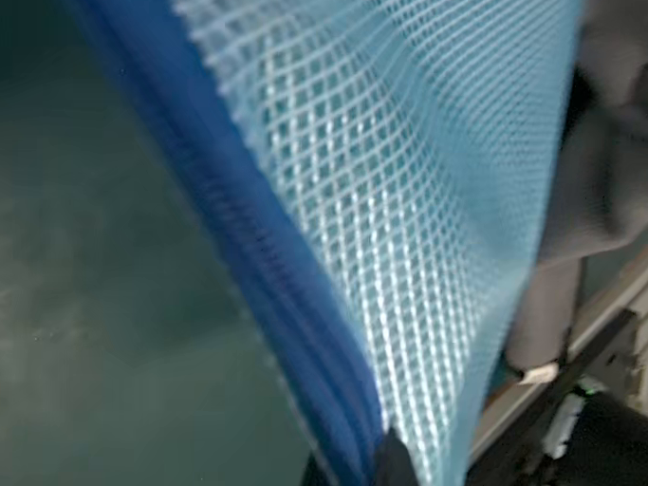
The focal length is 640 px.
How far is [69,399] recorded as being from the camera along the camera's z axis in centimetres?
17.9

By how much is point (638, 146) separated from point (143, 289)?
20.1 cm

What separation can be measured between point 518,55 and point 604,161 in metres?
0.13

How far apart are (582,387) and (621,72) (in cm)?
20.8

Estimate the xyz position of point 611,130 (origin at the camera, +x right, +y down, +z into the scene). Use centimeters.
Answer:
(12.3, -4.5, 26.1)

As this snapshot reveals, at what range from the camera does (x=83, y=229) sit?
165mm

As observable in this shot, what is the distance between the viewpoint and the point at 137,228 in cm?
17.5

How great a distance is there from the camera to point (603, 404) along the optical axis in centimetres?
39.3

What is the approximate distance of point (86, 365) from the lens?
0.18m

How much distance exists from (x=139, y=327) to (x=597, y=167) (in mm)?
191

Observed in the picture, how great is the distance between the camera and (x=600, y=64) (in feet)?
0.86

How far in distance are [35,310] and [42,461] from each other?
1.55 inches

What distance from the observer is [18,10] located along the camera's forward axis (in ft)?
0.45

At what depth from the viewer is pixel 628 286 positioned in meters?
0.45

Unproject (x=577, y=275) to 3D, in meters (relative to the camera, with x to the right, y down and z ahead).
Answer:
(0.147, 0.016, 0.366)

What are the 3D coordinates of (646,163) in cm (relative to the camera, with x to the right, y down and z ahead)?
(13.4, -3.1, 25.3)

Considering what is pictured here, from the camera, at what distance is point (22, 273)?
0.16 m
